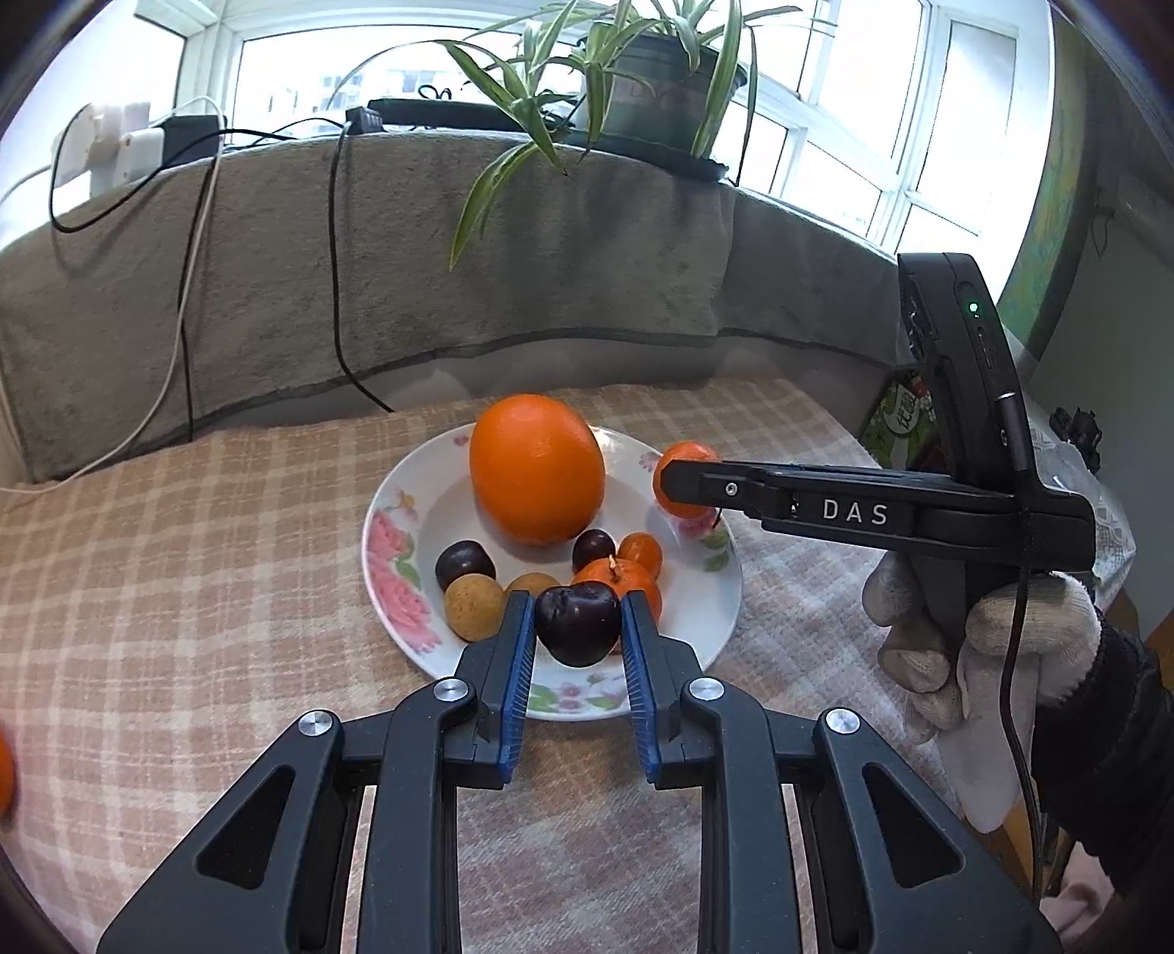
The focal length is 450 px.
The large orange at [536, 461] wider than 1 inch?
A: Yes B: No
A
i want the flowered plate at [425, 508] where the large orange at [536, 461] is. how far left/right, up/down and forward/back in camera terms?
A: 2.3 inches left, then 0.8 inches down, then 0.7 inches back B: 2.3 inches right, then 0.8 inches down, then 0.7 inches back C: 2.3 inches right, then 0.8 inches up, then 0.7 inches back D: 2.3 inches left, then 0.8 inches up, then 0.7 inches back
C
